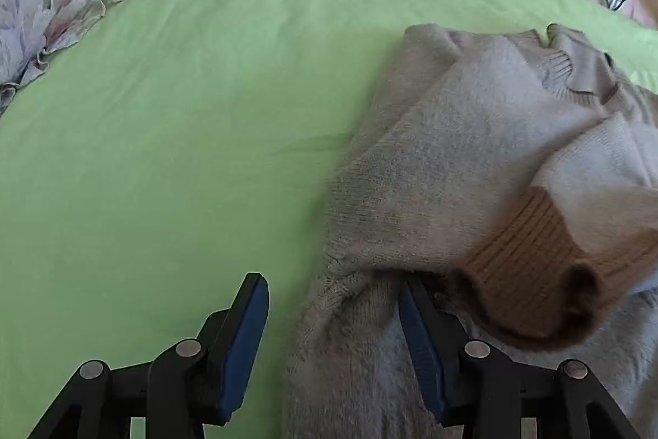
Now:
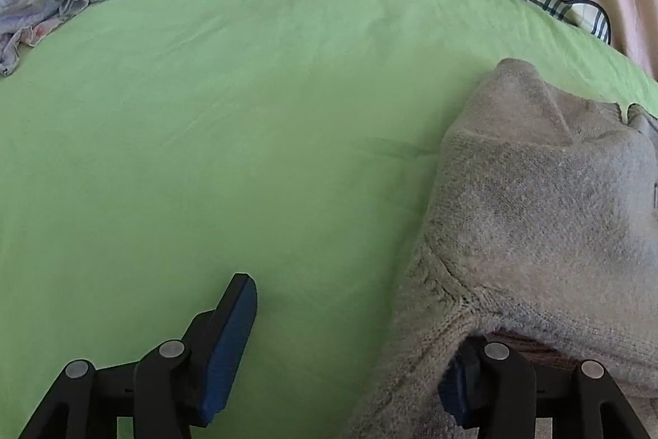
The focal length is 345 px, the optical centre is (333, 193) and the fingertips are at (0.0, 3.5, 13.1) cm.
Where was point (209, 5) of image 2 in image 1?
[126, 56]
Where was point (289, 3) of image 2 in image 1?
[199, 31]
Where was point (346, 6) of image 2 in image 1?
[252, 18]
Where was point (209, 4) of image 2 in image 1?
[127, 55]
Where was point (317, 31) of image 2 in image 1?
[232, 51]
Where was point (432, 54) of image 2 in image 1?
[343, 39]
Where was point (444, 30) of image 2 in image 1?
[349, 12]
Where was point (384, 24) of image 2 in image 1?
[291, 25]
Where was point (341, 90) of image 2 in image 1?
[268, 101]
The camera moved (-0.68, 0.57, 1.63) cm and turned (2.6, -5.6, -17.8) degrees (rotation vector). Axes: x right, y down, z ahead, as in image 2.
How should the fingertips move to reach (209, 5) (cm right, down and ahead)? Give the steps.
In image 1: (126, 56)
Lens distortion: too large to triangulate
Estimated depth: about 22.3 cm
Right of the camera: about -9.4 cm
Down from the camera: about -14.3 cm
From the fingertips = (right, down, depth) - fingertips = (-9.4, -14.3, 22.3) - (0.0, 3.5, 13.1) = (-9.4, -17.8, 9.2) cm
Between the fingers? no
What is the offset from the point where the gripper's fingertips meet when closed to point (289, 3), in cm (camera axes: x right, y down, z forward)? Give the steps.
In image 1: (199, 31)
Lens distortion: too large to triangulate
Estimated depth: about 22.8 cm
Right of the camera: about -3.3 cm
Down from the camera: about -14.2 cm
From the fingertips = (right, down, depth) - fingertips = (-3.3, -14.2, 22.8) - (0.0, 3.5, 13.1) = (-3.3, -17.7, 9.7) cm
Between the fingers? no
